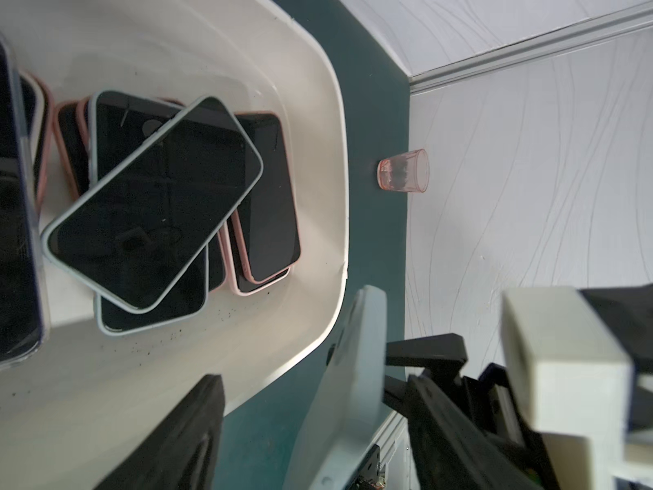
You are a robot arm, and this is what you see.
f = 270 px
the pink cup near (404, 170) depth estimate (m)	0.491
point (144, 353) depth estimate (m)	0.215
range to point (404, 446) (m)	0.719
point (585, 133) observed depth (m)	0.514
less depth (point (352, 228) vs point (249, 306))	point (249, 306)
